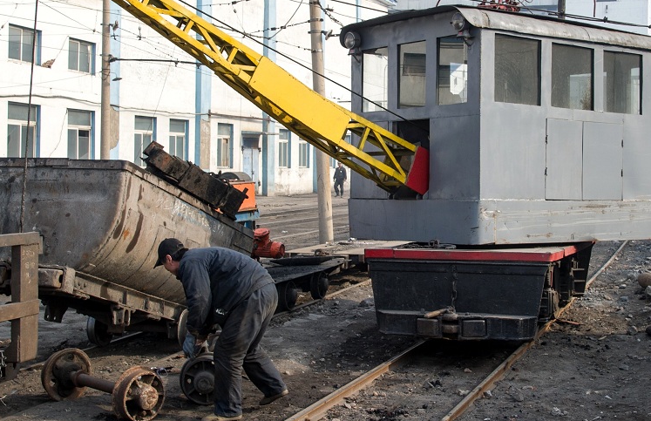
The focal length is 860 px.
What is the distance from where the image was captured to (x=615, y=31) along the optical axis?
32.3 feet

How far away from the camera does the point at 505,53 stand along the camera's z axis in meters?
9.00

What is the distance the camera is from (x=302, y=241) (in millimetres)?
21425

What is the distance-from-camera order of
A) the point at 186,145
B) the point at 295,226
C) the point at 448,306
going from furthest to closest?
1. the point at 186,145
2. the point at 295,226
3. the point at 448,306

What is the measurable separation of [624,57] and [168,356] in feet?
20.2

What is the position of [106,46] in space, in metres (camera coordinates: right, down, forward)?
(-5.63, -4.22, 22.20)

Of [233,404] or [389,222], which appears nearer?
[233,404]

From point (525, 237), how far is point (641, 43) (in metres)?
2.93

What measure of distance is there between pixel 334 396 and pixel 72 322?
194 inches

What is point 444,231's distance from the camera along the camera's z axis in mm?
9217

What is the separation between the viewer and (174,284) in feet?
29.2

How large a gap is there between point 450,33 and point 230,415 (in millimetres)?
4591

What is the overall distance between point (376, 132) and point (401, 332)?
2.11 m

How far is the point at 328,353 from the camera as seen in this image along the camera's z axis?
30.7ft

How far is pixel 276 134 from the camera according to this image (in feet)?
138

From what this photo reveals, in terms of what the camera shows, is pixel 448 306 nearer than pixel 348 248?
Yes

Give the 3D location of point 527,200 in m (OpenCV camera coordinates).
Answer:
(2.16, -0.10, 9.17)

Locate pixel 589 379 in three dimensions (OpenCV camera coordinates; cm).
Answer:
(260, 166, 856)

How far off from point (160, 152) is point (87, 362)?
2.29 metres

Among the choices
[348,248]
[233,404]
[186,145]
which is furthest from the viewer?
[186,145]

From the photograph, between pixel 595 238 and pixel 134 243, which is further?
pixel 595 238

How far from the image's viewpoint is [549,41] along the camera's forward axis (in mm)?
9252

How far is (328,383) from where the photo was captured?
26.7 ft
